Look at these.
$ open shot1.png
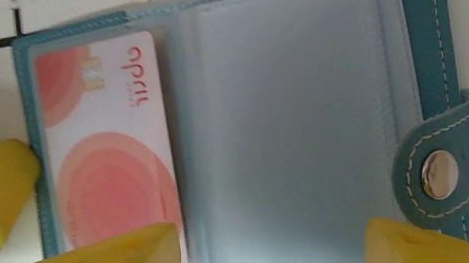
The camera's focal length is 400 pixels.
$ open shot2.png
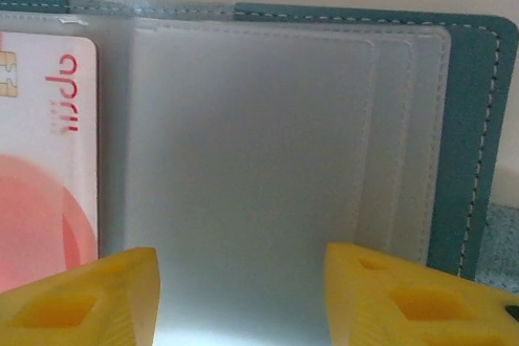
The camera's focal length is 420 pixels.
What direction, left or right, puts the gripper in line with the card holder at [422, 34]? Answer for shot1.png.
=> Confirmed: right.
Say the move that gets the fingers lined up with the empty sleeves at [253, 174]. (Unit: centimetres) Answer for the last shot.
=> Needs 0.3 cm right and 1.5 cm up to point at the empty sleeves at [253, 174].
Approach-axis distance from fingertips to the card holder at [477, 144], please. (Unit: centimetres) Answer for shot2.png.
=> Roughly 1.1 cm.
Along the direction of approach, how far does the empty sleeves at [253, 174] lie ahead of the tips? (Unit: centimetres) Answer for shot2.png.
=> About 1.6 cm, forward only.
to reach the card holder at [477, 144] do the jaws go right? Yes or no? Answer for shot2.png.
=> yes
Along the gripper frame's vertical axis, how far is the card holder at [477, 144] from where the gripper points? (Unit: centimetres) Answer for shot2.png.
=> Roughly 2.6 cm up.
